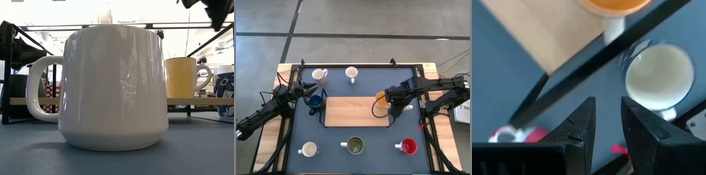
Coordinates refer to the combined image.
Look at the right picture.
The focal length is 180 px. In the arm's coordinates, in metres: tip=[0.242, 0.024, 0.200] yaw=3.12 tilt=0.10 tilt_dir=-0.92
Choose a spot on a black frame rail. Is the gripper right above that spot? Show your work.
Black frame rail: at (601, 60)
Going straight down, the gripper lands at: (610, 54)
Gap right in the picture ~ -0.015 m
Gap up in the picture ~ -0.011 m
Picture right, in the arm's axes = (cos(yaw), sin(yaw)) = (cos(3.12), sin(3.12)) = (-1.000, 0.022)
Picture up, in the arm's axes = (-sin(yaw), cos(yaw)) = (-0.022, -1.000)
Move = gap right * picture right + gap up * picture up = -0.015 * (-1.000, 0.022) + (-0.011) * (-0.022, -1.000) = (0.015, 0.011) m
Goal = tip + move = (0.242, 0.024) + (0.015, 0.011) = (0.257, 0.035) m
Distance to move = sqrt(0.015**2 + 0.011**2) = 0.019 m
Lined up (within 0.02 m)? 0.019 < 0.02, so yes
